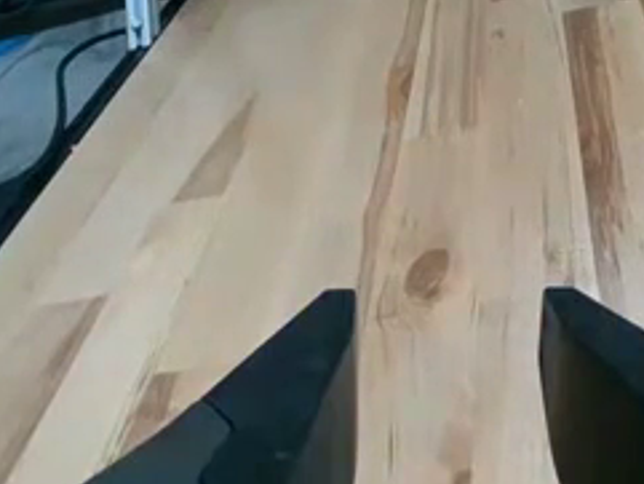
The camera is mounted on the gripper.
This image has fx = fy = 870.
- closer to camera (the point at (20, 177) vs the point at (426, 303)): the point at (426, 303)
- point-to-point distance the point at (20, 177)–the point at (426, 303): 32.0 cm
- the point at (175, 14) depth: 72.2 cm
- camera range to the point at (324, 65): 51.7 cm
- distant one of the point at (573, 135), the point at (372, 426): the point at (573, 135)
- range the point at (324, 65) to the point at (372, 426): 28.3 cm
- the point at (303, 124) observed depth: 46.7 cm
